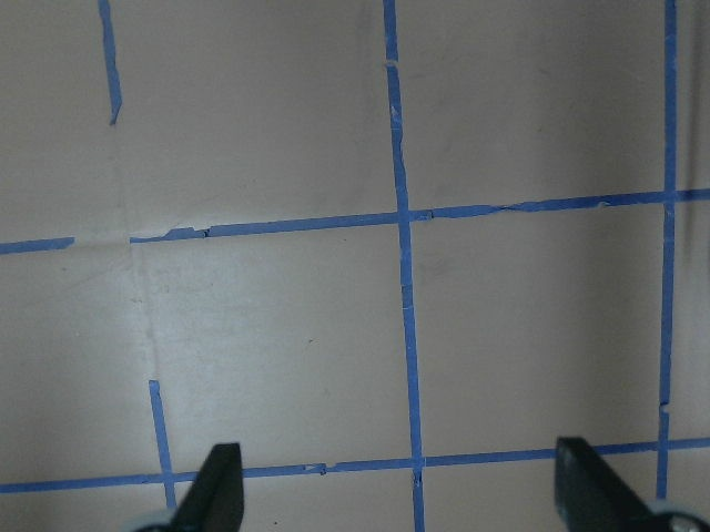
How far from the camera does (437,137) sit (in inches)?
17.76

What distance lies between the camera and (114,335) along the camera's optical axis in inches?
19.06

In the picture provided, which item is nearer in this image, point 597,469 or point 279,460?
point 597,469

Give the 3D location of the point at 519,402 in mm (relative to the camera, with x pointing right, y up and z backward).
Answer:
(154, -130, -490)

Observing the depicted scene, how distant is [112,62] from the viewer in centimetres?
44.4

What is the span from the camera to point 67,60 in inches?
17.50

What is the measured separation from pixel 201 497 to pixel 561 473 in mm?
95

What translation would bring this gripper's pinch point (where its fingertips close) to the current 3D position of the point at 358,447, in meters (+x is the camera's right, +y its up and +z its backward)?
(-0.010, -0.118, -0.339)

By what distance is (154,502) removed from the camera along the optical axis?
1.678 ft

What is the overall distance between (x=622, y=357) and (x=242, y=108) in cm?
41.5

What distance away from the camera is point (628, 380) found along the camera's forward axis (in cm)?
48.5

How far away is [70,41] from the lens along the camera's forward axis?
442 millimetres

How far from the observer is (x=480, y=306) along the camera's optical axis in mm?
475

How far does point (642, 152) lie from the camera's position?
45.1 cm

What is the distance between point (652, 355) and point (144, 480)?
1.651 feet

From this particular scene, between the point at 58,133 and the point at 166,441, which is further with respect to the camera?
the point at 166,441

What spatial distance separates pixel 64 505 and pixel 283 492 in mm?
221

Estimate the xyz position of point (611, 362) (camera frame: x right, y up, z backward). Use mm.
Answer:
(238, -91, -482)

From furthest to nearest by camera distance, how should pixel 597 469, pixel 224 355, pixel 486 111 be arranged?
pixel 224 355
pixel 486 111
pixel 597 469

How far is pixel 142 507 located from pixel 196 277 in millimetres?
242

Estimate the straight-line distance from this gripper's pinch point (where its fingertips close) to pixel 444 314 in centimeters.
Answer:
32.4

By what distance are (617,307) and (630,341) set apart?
0.036 m

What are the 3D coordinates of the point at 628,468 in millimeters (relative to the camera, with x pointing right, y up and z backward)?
(264, -197, -500)

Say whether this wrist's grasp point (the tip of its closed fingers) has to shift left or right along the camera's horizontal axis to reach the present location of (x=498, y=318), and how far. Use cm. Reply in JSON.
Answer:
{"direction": "right", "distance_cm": 11.9}

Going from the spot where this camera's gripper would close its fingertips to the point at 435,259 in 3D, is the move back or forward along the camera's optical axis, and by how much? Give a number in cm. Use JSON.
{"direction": "forward", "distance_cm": 30.9}

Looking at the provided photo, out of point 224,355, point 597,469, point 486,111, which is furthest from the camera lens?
point 224,355

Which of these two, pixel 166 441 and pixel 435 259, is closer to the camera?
pixel 435 259
